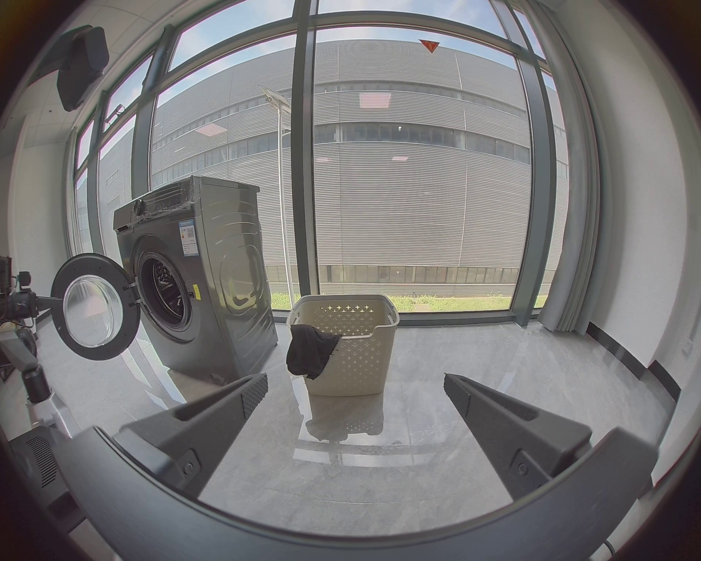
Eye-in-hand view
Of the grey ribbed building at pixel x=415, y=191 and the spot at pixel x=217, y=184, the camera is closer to the spot at pixel x=217, y=184.
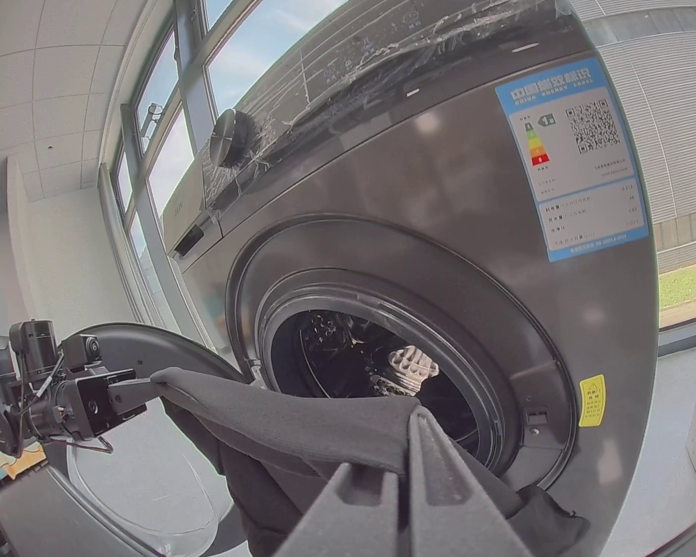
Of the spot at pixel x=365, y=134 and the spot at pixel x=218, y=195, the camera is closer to the spot at pixel x=365, y=134.
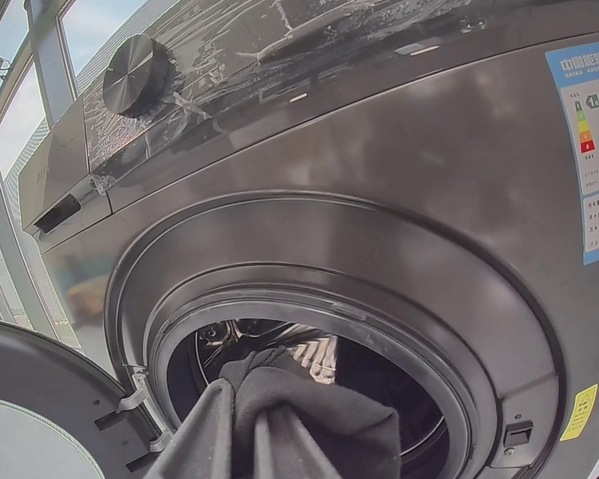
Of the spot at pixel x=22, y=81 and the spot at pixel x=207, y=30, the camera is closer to the spot at pixel x=207, y=30.
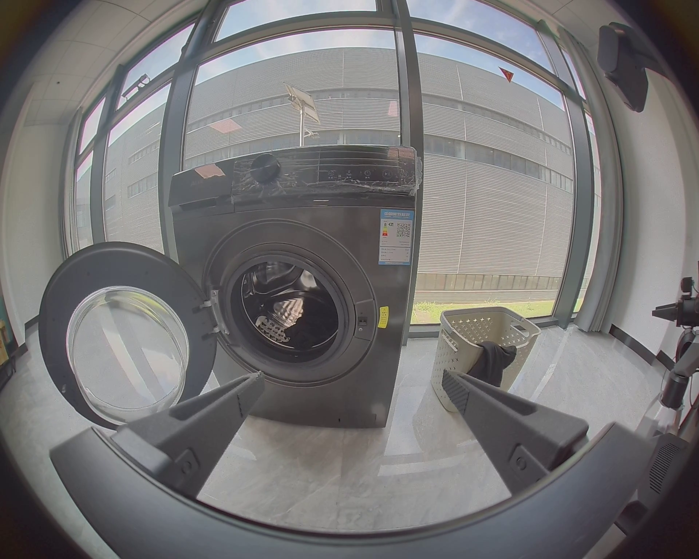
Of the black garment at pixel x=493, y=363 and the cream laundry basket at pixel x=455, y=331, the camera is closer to the black garment.
